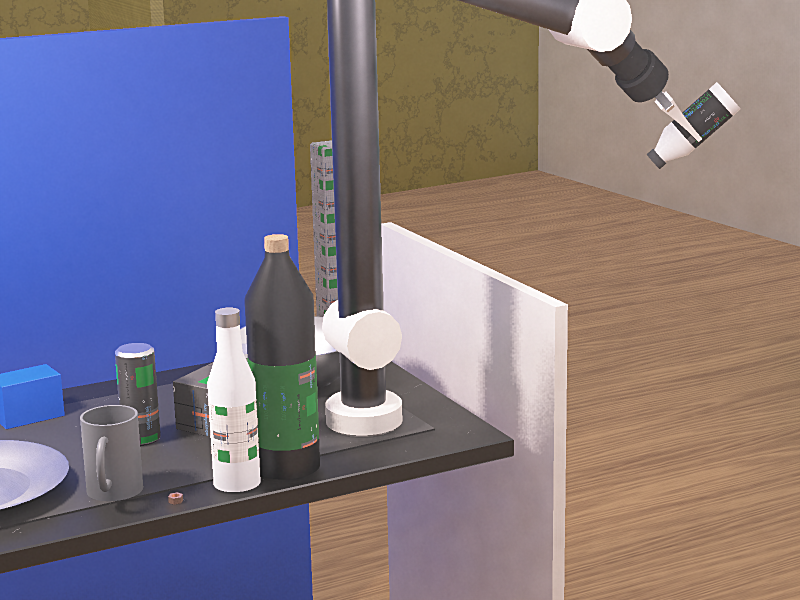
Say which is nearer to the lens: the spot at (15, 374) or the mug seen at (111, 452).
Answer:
The mug seen at (111, 452), by the look of it.
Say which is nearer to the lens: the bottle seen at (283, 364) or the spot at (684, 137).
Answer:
The bottle seen at (283, 364), by the look of it.
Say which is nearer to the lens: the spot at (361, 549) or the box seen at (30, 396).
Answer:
The box seen at (30, 396), by the look of it.
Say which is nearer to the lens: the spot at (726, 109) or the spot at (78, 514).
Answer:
The spot at (78, 514), by the look of it.
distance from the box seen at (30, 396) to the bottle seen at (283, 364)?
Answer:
It comes to 1.5 ft.
